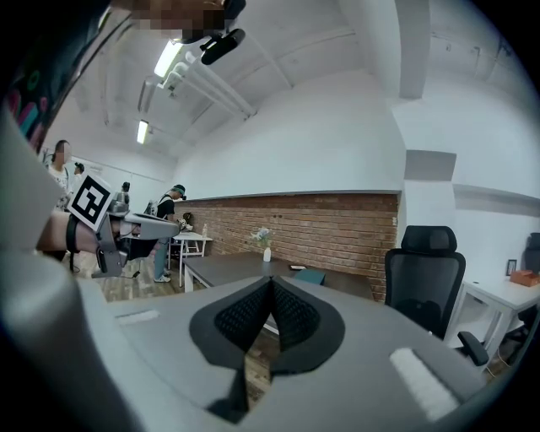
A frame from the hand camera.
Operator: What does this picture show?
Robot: A gripper's wide-angle view of an office-like room with a dark table, a mesh chair, a low brick wall and several people in the background.
Operator: Which sits in front relative to the camera, the spot at column 171, row 171 or the small white vase at column 266, row 255?
Robot: The small white vase at column 266, row 255
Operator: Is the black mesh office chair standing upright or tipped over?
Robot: Standing upright
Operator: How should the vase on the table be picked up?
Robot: Grip it gently around its body and keep it upright so that the flowers don't fall out.
Operator: camera to the teal box at column 310, row 275 distance pls
Robot: 0.66 m
